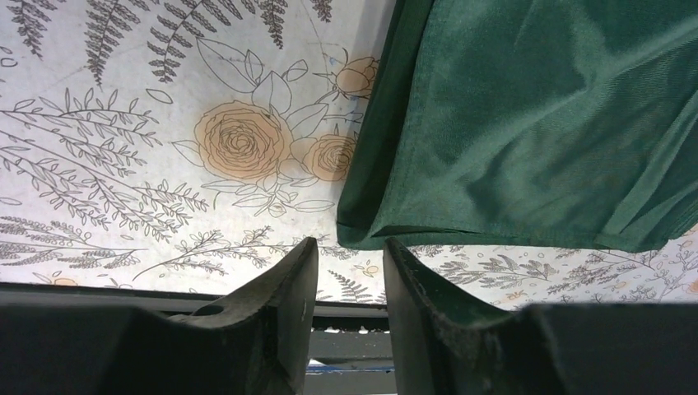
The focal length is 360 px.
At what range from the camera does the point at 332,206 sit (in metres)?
0.186

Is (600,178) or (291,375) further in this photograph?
(600,178)

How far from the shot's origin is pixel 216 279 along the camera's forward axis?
21.2cm

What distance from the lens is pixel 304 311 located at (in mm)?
102

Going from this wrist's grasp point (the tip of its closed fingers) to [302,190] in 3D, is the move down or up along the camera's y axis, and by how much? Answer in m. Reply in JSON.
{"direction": "up", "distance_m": 0.024}

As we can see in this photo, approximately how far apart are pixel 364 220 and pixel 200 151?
8.1cm

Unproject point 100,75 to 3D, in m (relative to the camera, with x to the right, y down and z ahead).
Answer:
(-0.091, -0.045, 0.127)

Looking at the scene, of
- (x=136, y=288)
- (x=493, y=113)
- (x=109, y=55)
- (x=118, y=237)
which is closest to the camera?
(x=109, y=55)

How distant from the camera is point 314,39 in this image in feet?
0.424

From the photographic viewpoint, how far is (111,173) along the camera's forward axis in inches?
6.05

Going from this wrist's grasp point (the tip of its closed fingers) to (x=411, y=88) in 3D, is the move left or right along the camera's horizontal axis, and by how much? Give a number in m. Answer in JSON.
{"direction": "right", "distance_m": 0.023}

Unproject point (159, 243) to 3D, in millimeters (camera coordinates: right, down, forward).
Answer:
(-101, 22, 186)

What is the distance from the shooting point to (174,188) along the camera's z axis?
0.538 ft

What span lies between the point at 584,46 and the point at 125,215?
0.697 feet

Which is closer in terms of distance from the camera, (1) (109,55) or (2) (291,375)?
(2) (291,375)

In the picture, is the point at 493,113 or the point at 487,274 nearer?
the point at 493,113

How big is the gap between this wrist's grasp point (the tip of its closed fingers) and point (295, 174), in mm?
45

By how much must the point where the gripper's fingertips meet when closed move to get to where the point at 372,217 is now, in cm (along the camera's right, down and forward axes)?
(1.1, -1.0, 2.5)

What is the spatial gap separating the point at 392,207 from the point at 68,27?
13.6 centimetres

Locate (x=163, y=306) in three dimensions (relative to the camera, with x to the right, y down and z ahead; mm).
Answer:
(-119, 66, 223)

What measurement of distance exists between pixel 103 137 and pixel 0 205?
0.063 metres

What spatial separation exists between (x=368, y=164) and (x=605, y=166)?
0.134 m

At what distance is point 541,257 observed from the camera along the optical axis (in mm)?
246

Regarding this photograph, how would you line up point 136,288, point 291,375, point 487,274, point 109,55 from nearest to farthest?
point 291,375, point 109,55, point 136,288, point 487,274

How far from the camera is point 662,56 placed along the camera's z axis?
0.146 meters

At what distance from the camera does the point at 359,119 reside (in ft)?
0.505

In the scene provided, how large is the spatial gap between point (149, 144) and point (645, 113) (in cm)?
22.6
